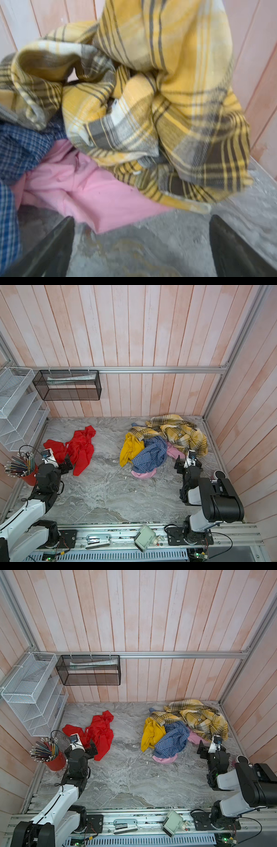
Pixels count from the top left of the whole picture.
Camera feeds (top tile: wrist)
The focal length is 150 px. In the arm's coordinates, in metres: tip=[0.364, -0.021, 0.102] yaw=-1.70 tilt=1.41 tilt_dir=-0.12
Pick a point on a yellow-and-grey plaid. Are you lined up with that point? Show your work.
Yellow-and-grey plaid: at (170, 107)
Going straight down, the gripper lands at: (141, 273)
Error right in the picture ≈ 0.032 m
Error up in the picture ≈ 0.107 m
Picture right, in the arm's axes = (cos(yaw), sin(yaw)) = (cos(-1.70), sin(-1.70)) = (-0.129, -0.992)
Picture up, in the arm's axes = (-sin(yaw), cos(yaw)) = (0.992, -0.129)
Move = error right × picture right + error up × picture up = 0.032 × (-0.129, -0.992) + 0.107 × (0.992, -0.129) = (0.102, -0.046) m
Target = tip + move = (0.364, -0.021) + (0.102, -0.046) = (0.466, -0.067) m
Distance to move = √(0.102² + (-0.046)²) = 0.112 m
Lined up (within 0.02 m)? 0.112 ≥ 0.02, so no
